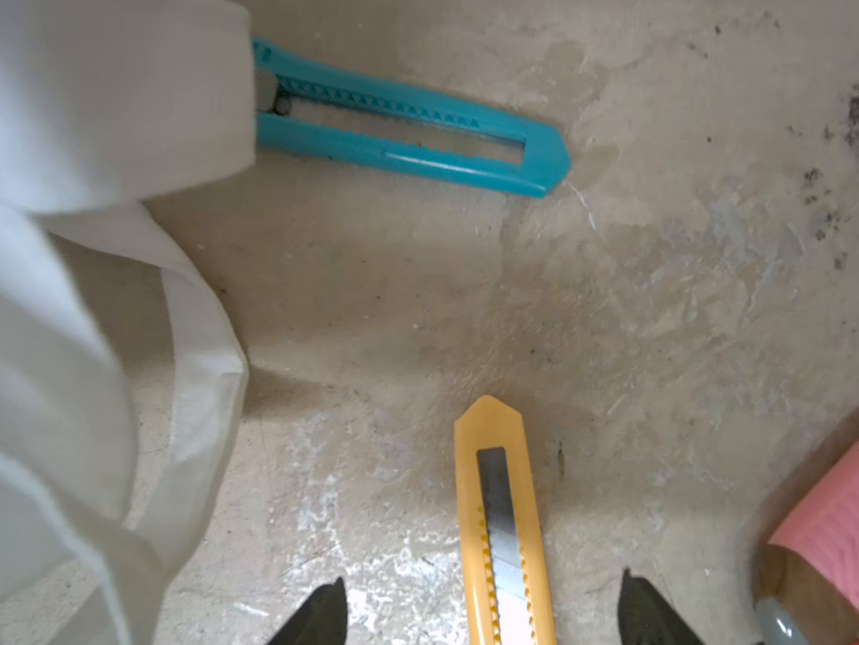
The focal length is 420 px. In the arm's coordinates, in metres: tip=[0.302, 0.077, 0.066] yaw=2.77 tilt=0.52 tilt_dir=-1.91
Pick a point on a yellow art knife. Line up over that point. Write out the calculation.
Yellow art knife: pixel (499, 487)
Spot straight below the gripper: (485, 541)
Error right in the picture ≈ 0.004 m
Error up in the picture ≈ 0.017 m
Picture right, in the arm's axes = (cos(yaw), sin(yaw)) = (cos(2.77), sin(2.77)) = (-0.932, 0.363)
Picture up, in the arm's axes = (-sin(yaw), cos(yaw)) = (-0.363, -0.932)
Move = error right × picture right + error up × picture up = 0.004 × (-0.932, 0.363) + 0.017 × (-0.363, -0.932) = (-0.010, -0.014) m
New position = tip + move = (0.302, 0.077) + (-0.010, -0.014) = (0.292, 0.063) m
Length of the move = √((-0.010)² + (-0.014)²) = 0.017 m
Already lined up (within 0.02 m)? 0.017 < 0.02, so yes
